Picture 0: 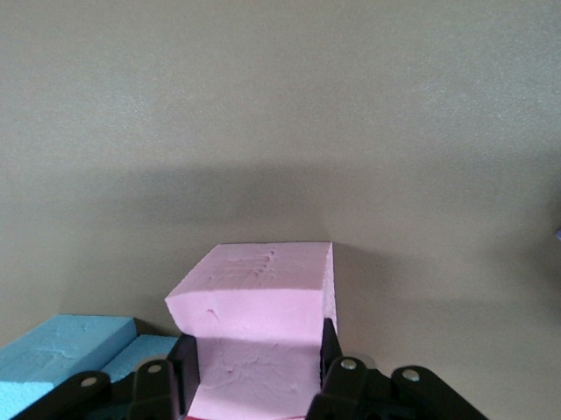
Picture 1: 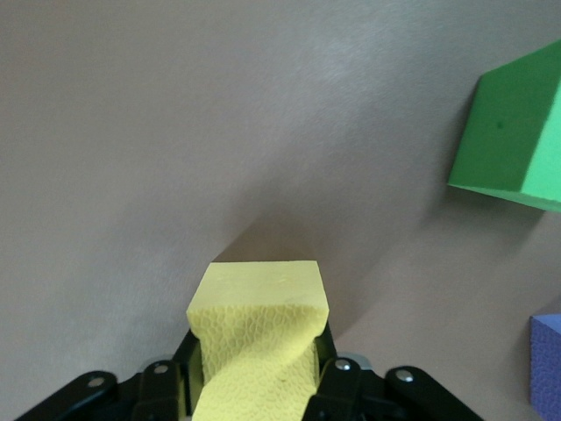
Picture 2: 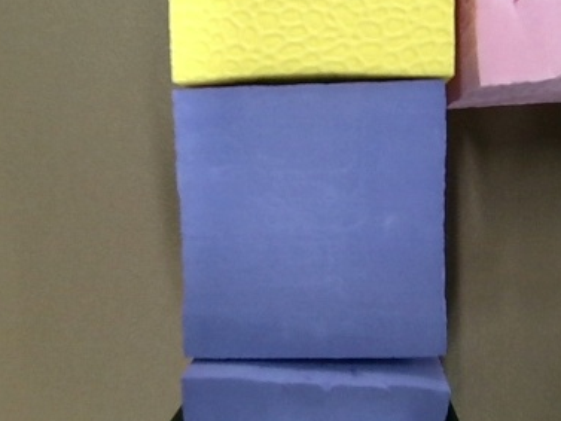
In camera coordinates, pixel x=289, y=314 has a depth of 124 millimeters.
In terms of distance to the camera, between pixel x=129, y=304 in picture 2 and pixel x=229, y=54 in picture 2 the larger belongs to pixel x=129, y=304 in picture 2.
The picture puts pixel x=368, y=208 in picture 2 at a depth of 119 millimeters.
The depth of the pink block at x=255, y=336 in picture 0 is 128 millimeters.
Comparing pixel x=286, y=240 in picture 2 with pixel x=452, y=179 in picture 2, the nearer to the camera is pixel x=286, y=240 in picture 2.
